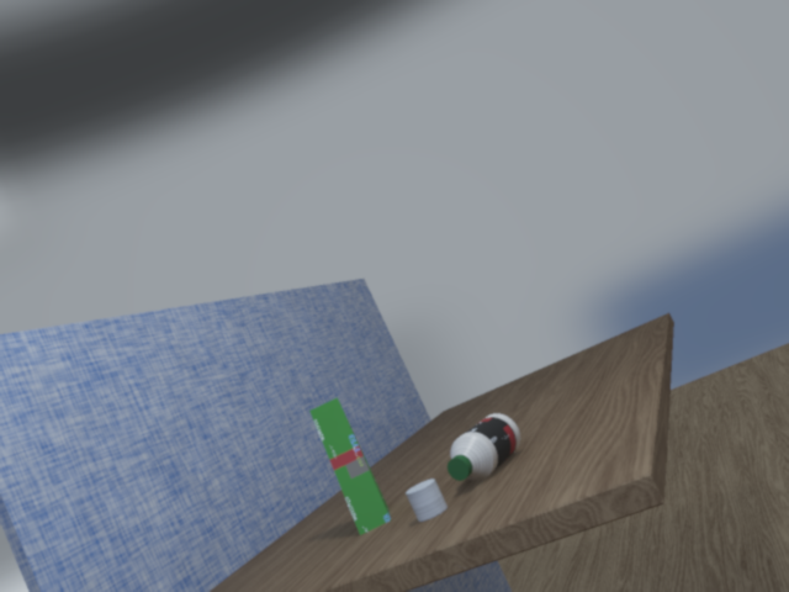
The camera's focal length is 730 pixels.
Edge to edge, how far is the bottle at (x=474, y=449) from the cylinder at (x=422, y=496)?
about 0.033 meters
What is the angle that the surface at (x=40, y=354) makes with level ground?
about 90 deg
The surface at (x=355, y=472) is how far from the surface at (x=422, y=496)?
about 0.165 meters
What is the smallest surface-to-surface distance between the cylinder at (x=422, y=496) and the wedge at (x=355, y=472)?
about 0.082 meters
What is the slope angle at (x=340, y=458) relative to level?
about 63 deg
